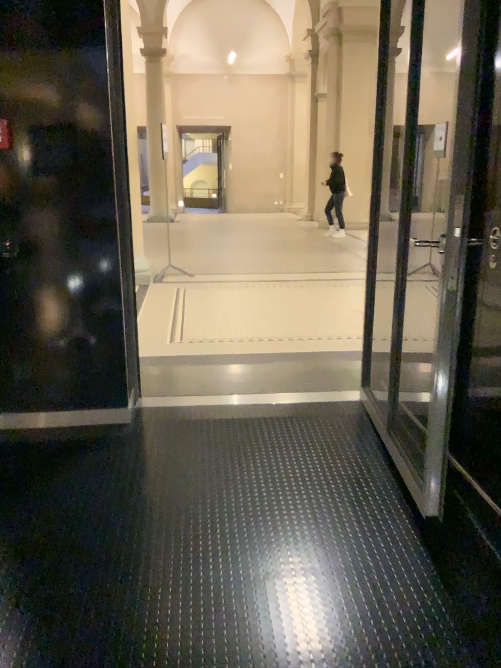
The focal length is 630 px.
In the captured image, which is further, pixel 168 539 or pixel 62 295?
pixel 62 295

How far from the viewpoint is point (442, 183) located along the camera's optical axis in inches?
82.8

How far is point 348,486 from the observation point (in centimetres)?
276

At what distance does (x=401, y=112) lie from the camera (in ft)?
8.63

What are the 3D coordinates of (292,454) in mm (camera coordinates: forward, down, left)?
(3061, 586, -203)

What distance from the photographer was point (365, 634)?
1.95 meters

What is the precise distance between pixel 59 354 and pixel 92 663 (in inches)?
66.6

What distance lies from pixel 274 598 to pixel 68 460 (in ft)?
4.41

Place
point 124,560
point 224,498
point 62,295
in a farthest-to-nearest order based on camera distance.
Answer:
1. point 62,295
2. point 224,498
3. point 124,560

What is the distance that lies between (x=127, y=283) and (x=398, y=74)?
1751mm

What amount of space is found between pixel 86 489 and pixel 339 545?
1125mm

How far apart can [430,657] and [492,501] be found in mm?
712

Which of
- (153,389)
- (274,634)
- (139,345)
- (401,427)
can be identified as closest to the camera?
(274,634)

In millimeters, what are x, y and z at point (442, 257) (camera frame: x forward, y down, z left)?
(2161, -263, -658)

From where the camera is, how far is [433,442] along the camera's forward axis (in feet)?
7.53

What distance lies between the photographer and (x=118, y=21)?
3.17 meters

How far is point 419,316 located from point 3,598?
6.53ft

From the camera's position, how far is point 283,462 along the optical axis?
2.97 m

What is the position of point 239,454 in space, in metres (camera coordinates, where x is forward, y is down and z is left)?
(3.06, 0.59, 0.05)

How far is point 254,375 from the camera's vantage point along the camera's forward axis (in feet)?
13.7

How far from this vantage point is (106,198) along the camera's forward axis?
126 inches

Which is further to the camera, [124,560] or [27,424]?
[27,424]

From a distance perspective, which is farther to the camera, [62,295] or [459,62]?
[62,295]
